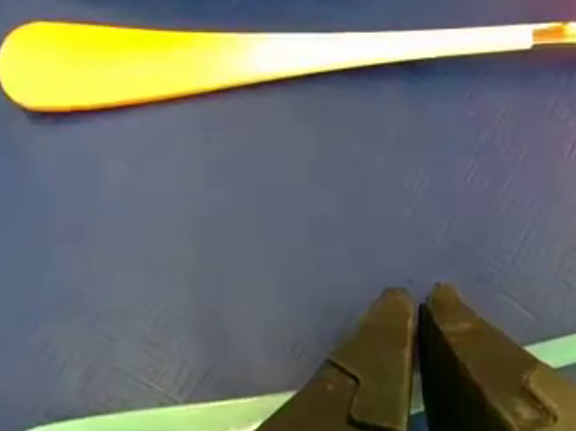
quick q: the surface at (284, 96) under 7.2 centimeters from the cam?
No
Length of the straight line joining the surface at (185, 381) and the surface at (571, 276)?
7.5 centimeters
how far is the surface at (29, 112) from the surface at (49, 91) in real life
0.7 centimeters
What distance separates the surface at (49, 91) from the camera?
12.1 centimeters
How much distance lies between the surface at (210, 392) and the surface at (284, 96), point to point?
6.0 centimeters
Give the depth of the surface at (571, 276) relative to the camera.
10.9 centimeters
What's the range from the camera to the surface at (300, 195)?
11.8 centimeters
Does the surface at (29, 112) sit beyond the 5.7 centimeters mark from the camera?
Yes
